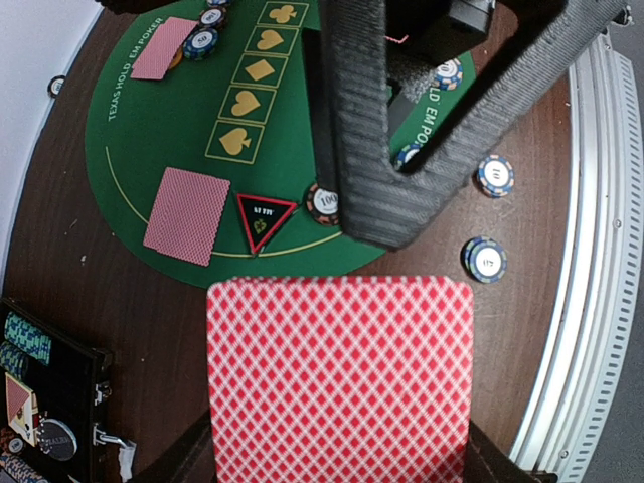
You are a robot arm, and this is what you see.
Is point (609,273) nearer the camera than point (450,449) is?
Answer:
No
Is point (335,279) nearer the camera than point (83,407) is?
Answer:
Yes
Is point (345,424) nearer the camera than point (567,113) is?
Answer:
Yes
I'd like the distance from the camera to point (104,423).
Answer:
30.4 cm
